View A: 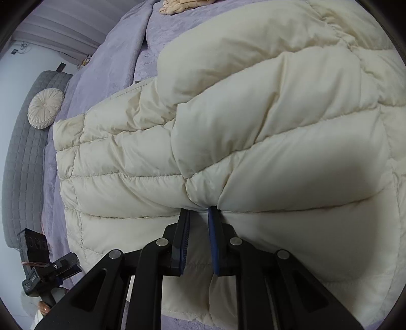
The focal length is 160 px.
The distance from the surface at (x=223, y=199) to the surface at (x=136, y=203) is 2.8 in.
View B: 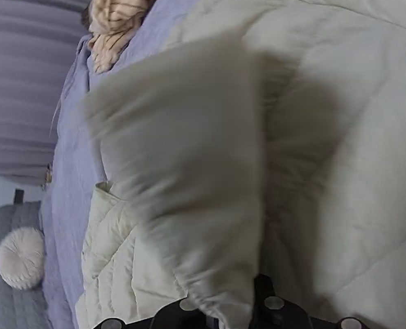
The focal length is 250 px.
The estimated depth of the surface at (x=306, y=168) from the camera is 3.8 in.
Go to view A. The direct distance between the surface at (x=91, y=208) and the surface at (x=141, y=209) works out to 2.5 in.
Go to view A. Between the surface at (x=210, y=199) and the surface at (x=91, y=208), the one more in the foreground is the surface at (x=210, y=199).
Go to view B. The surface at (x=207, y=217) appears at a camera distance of 3.3 in.
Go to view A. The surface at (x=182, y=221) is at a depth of 3.8 in.
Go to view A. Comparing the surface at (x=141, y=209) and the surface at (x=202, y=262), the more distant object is the surface at (x=141, y=209).
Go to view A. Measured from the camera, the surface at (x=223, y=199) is 3.9 in away.
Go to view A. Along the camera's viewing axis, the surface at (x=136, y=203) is 4.8 in out.
